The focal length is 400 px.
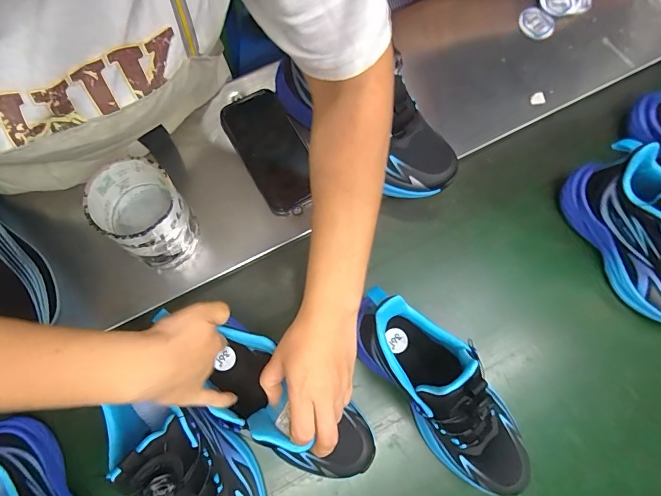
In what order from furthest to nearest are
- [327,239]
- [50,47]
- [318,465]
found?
[318,465]
[327,239]
[50,47]

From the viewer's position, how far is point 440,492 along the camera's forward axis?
0.452m

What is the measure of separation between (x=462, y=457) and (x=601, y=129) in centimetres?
48.5

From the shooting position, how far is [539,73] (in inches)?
23.10

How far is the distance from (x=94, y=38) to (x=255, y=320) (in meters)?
0.329

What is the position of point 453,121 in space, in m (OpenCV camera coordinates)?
(0.165, -0.171, 0.561)

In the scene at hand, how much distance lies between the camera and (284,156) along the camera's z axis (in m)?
0.494

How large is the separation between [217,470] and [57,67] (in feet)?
1.170

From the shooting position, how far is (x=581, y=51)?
1.992ft

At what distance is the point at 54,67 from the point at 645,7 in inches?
31.18

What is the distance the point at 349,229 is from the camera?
32.5 cm

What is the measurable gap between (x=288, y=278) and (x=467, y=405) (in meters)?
0.235

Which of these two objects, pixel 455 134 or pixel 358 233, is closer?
pixel 358 233

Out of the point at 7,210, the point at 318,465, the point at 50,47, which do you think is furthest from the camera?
the point at 7,210

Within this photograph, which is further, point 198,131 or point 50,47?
point 198,131

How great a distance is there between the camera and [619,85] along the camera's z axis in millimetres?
609

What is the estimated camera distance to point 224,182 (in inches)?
23.43

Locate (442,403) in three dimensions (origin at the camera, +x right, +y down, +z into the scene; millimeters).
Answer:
(101, 142, 378)

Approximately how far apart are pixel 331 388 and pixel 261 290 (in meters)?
0.183

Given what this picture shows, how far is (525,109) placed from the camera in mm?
568

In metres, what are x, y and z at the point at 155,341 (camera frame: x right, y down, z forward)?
(-0.127, 0.068, 0.276)

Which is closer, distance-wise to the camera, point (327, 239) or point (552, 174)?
point (327, 239)

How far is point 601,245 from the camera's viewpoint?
0.527 metres
